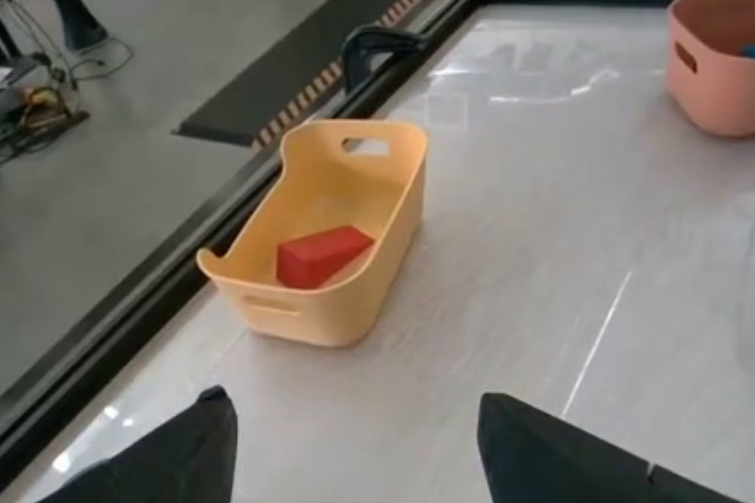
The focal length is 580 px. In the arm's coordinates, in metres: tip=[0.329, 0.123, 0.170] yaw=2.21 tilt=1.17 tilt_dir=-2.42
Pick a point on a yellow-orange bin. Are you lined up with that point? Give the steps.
Yellow-orange bin: at (351, 309)
Going straight down, the gripper lands: below the image
Gap right in the image ≈ -0.011 m
Gap up in the image ≈ 0.161 m
Image right, in the arm's axes = (cos(yaw), sin(yaw)) = (cos(2.21), sin(2.21)) = (-0.597, 0.803)
Image up, in the arm's axes = (-sin(yaw), cos(yaw)) = (-0.803, -0.597)
Move = gap right × image right + gap up × image up = -0.011 × (-0.597, 0.803) + 0.161 × (-0.803, -0.597) = (-0.123, -0.105) m
New position = tip + move = (0.329, 0.123) + (-0.123, -0.105) = (0.206, 0.018) m
Distance to move = √((-0.123)² + (-0.105)²) = 0.162 m
Lined up (within 0.02 m)? 0.162 ≥ 0.02, so no
